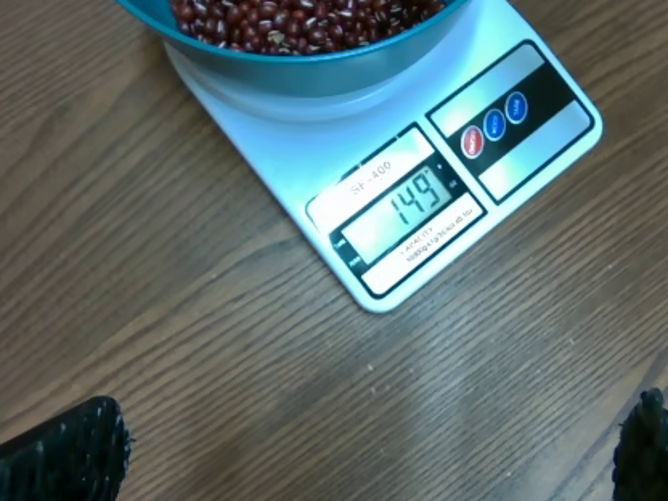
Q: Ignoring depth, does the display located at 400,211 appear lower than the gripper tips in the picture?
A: no
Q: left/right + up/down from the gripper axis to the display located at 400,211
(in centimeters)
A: right: 0.8, then down: 2.1
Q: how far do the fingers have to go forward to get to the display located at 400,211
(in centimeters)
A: 15.5
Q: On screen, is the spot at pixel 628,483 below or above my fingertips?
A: below
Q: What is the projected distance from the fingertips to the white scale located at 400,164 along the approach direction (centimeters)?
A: 16.7
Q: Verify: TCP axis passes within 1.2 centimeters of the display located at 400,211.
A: no
